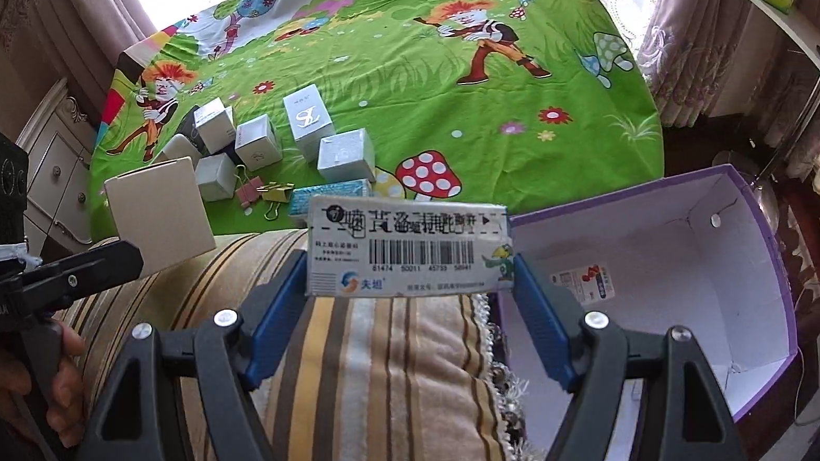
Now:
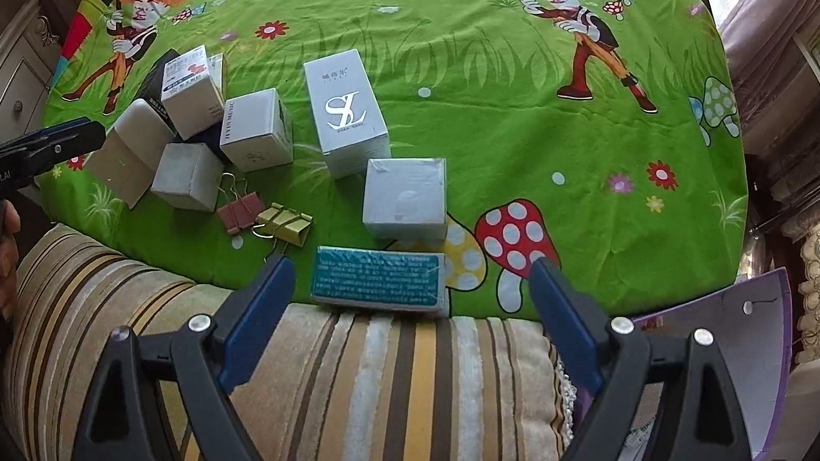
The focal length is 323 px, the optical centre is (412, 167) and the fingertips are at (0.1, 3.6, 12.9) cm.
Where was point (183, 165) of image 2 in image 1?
[211, 168]
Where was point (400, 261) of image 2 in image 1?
[339, 186]
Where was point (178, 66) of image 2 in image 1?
[203, 110]
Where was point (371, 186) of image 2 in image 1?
[322, 151]
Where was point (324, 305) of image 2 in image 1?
[296, 220]
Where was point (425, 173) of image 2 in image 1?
[353, 137]
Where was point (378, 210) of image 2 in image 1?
[326, 162]
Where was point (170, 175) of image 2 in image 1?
[202, 175]
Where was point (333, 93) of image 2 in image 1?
[301, 109]
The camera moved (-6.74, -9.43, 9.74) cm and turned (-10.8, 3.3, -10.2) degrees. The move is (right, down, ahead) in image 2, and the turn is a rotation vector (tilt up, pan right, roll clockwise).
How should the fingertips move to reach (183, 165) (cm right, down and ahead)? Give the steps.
Match in image 1: (211, 168)
Lens distortion: too large to triangulate
Estimated depth ~ 18.3 cm
Right of the camera ~ -16.0 cm
Down from the camera ~ -0.1 cm
From the fingertips = (right, down, depth) - fingertips = (-16.0, -0.1, 18.3) - (0.1, 3.6, 12.9) = (-16.1, -3.7, 5.4) cm
Would the fingertips close on that exact spot? no
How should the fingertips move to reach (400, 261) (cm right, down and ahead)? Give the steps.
Match in image 1: (339, 186)
Lens distortion: small
With the camera's turn undone = (339, 186) rotated by (10.8, -3.3, 10.2) degrees = (322, 110)
Parallax in y = 110 - 261 = -151 px
Pixels from centre = 110 - 167 = -57 px
Depth = (focal length * move down - pixels from centre * move ahead) / parallax = (323 * (-9.43) - (-57) * 9.74) / (-151) = (-3045.89 - (-555.18)) / (-151) = -2490.71 / (-151) = 16.5 cm
Right of the camera ~ -0.7 cm
Down from the camera ~ 5.0 cm
From the fingertips = (right, down, depth) - fingertips = (-0.7, 5.0, 16.5) - (0.1, 3.6, 12.9) = (-0.8, 1.4, 3.6) cm
Would the fingertips close on that exact spot? no
